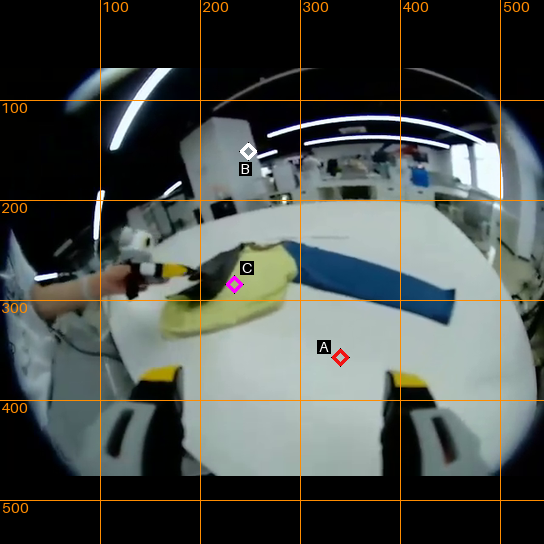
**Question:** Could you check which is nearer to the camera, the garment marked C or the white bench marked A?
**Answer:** The white bench.

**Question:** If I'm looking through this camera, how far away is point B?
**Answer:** 2663 mm.

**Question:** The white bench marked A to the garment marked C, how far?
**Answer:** 274 mm.

